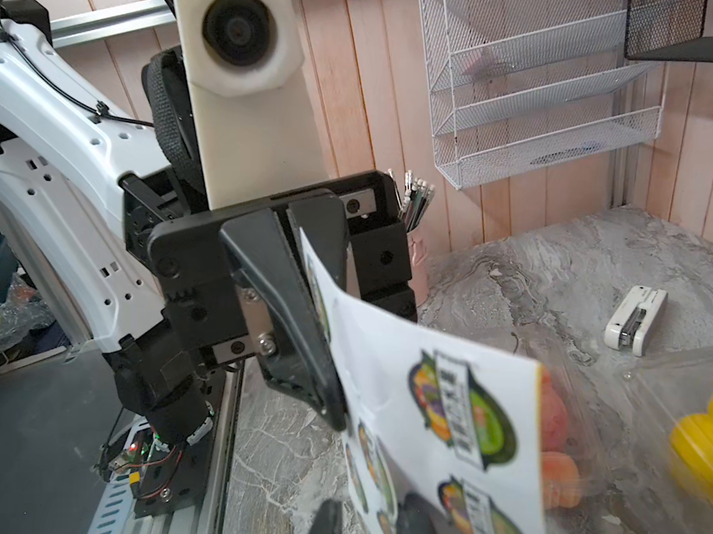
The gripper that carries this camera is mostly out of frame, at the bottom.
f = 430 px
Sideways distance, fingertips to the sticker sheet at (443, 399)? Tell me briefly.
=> Maybe 0.5 inches to the right.
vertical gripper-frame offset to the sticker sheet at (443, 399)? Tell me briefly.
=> Should be 1.4 inches up.
